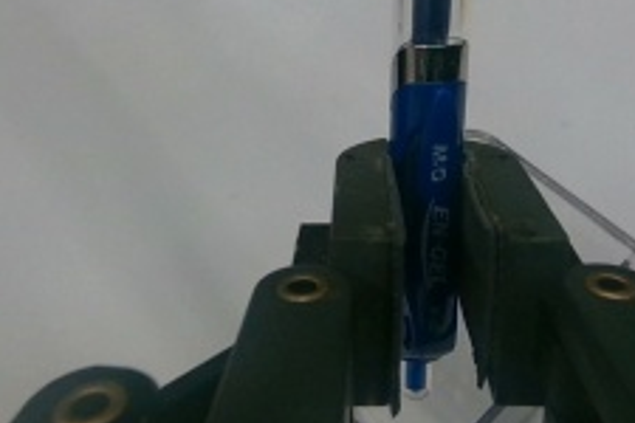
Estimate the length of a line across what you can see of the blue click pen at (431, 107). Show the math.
Real span ≈ 1.1 cm
Edge pixels: (394, 106), (464, 109)
Span in the image = √((464 − 394)² + (109 − 106)²) = 70 px
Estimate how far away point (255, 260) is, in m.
0.230
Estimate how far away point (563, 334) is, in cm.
7.0
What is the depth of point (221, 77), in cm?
28.2
